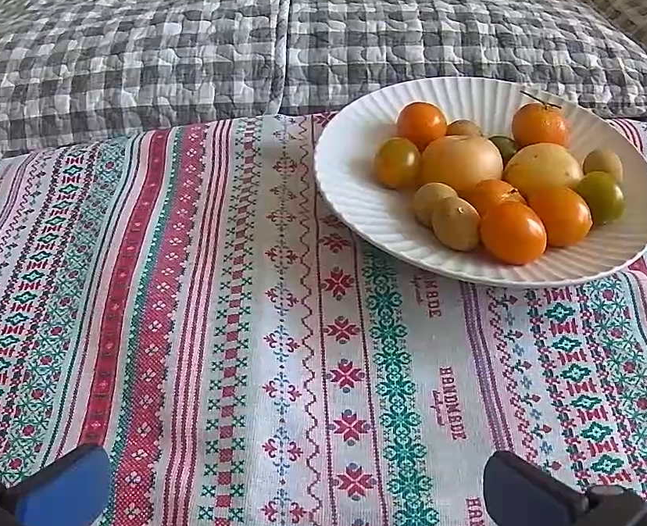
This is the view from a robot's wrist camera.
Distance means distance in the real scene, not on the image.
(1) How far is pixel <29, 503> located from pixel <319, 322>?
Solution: 21.7 centimetres
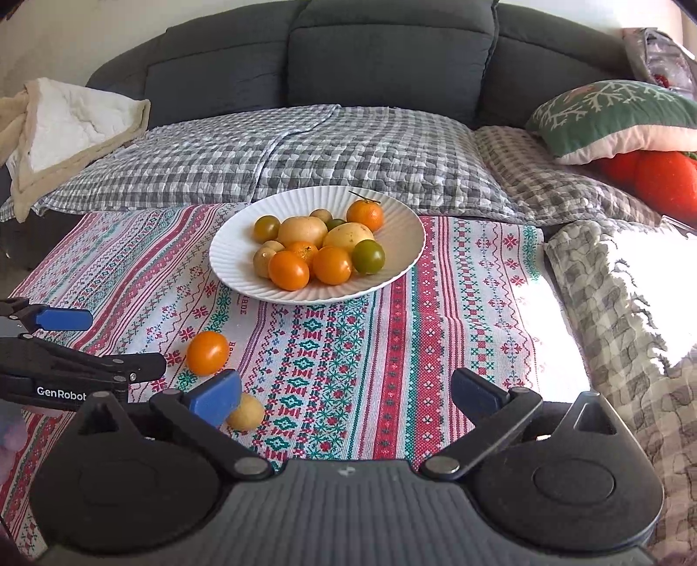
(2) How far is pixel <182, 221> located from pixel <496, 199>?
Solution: 42.7 centimetres
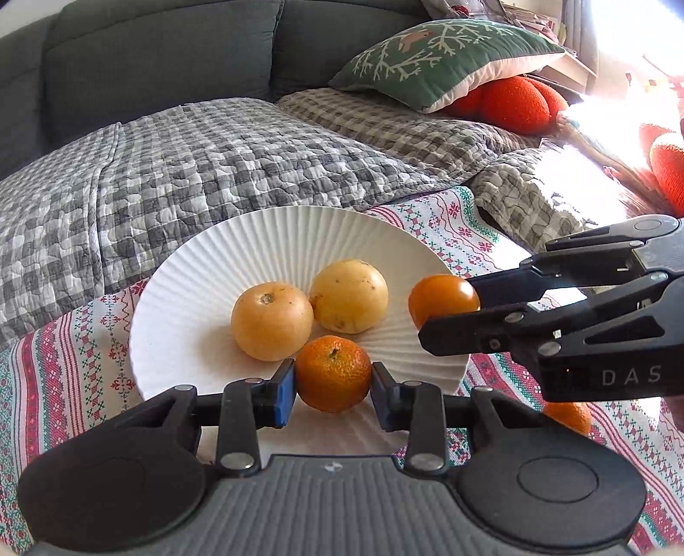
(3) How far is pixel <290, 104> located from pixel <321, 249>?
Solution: 54.4 centimetres
